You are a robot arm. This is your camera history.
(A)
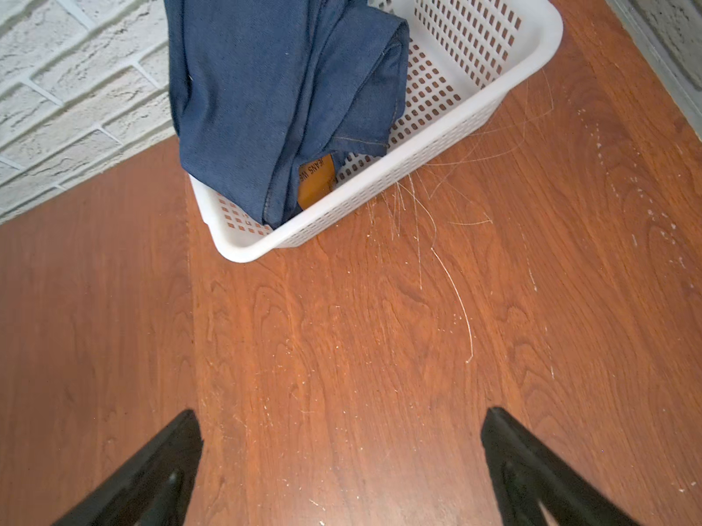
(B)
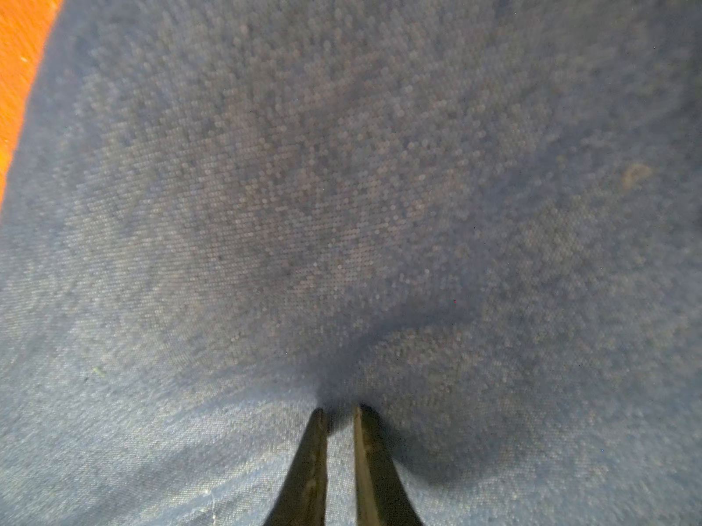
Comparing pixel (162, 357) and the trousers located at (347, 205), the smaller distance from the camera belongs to the trousers located at (347, 205).
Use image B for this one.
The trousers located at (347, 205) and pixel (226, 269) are 3.9 cm apart.
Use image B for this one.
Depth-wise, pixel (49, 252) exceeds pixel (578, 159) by 2.5 cm.
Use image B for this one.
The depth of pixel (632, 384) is 7.3 cm.
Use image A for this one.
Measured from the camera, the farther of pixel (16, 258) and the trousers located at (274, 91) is pixel (16, 258).
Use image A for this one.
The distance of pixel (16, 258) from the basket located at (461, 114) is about 82.4 cm.
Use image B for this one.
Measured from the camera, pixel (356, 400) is 9.1 cm away.
